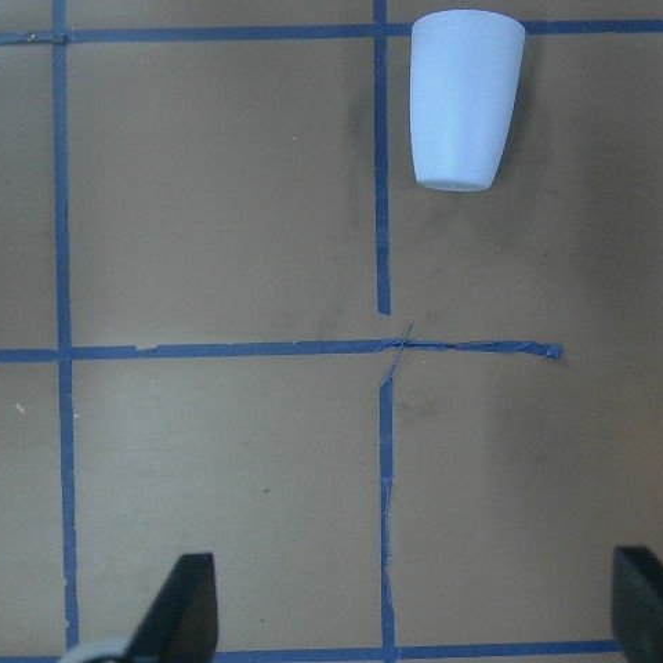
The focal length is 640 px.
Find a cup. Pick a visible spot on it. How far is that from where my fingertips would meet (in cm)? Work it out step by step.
Where the fingertips would meet: at (409, 564), depth ≈ 16.0 cm
Cup: at (464, 49), depth ≈ 40.9 cm
Ahead = object depth − fingertip depth = 40.9 − 16.0 = 24.9 cm
Right of the fingertips ≈ 5.4 cm
Down from the fingertips ≈ -24.0 cm
Total distance = √(ahead² + right² + down²) = √(24.9² + 5.4² + (-24.0)²) = 35.0 cm
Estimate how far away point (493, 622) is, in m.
0.503
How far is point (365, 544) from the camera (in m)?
0.498
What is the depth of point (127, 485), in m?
0.494
